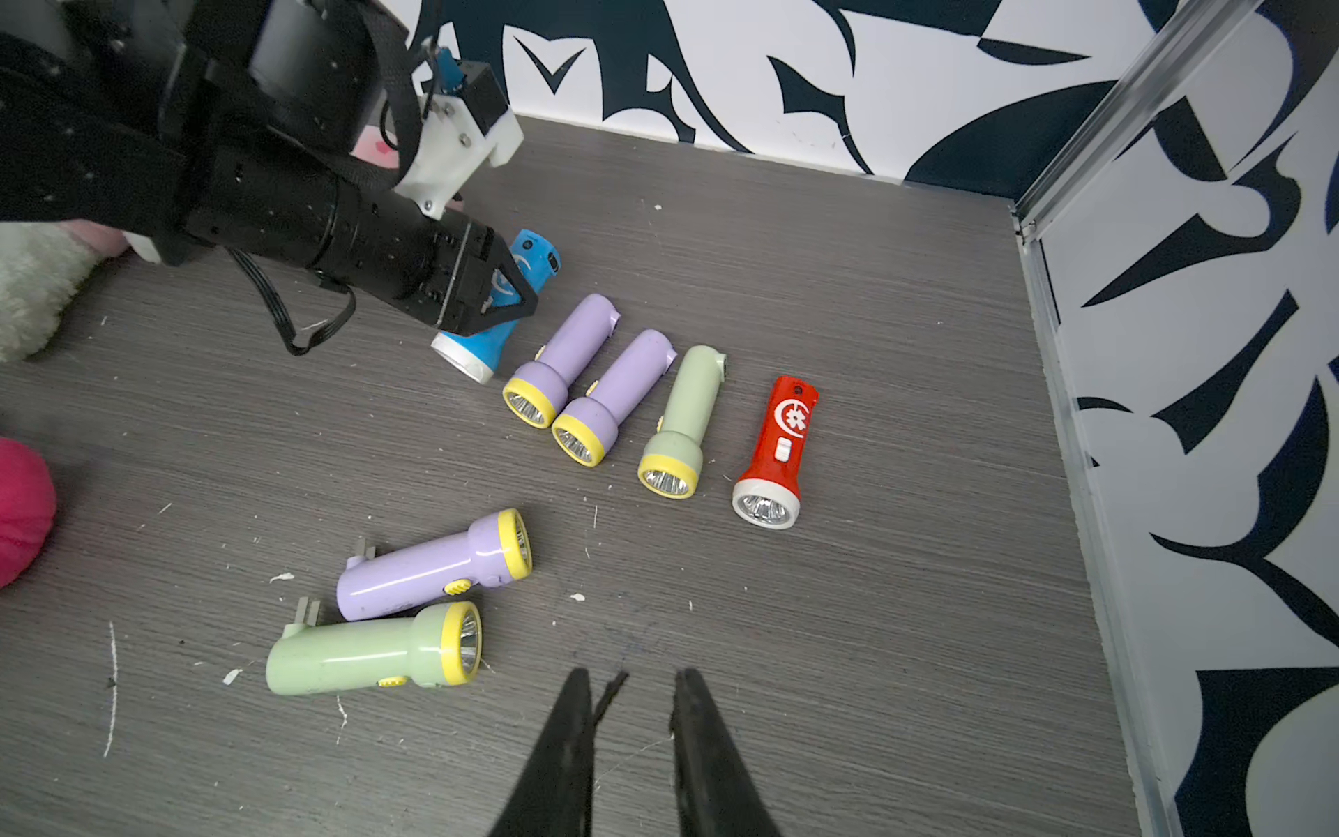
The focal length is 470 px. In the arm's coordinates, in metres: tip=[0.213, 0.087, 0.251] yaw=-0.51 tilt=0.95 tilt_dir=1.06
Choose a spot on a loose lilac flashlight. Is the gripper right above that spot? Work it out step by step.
Loose lilac flashlight: at (434, 569)
Spot straight below the gripper: (646, 690)
Error right in the image ≈ -0.139 m
Error up in the image ≈ 0.064 m
Image right, in the arm's axes = (cos(yaw), sin(yaw)) = (cos(-0.51), sin(-0.51)) = (0.873, -0.488)
Image up, in the arm's axes = (-sin(yaw), cos(yaw)) = (0.488, 0.873)
Move = error right × image right + error up × image up = -0.139 × (0.873, -0.488) + 0.064 × (0.488, 0.873) = (-0.090, 0.124) m
Target = tip + move = (0.213, 0.087) + (-0.090, 0.124) = (0.123, 0.211) m
Length of the move = √((-0.090)² + 0.124²) = 0.153 m
Lined up (within 0.02 m)? 0.153 ≥ 0.02, so no
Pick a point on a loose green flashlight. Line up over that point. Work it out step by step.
Loose green flashlight: at (369, 655)
Spot straight below the gripper: (646, 690)
Error right in the image ≈ -0.167 m
Error up in the image ≈ 0.016 m
Image right, in the arm's axes = (cos(yaw), sin(yaw)) = (cos(-0.51), sin(-0.51)) = (0.873, -0.488)
Image up, in the arm's axes = (-sin(yaw), cos(yaw)) = (0.488, 0.873)
Move = error right × image right + error up × image up = -0.167 × (0.873, -0.488) + 0.016 × (0.488, 0.873) = (-0.138, 0.095) m
Target = tip + move = (0.213, 0.087) + (-0.138, 0.095) = (0.075, 0.182) m
Length of the move = √((-0.138)² + 0.095²) = 0.168 m
Lined up to begin with (within 0.02 m)? 0.168 ≥ 0.02, so no
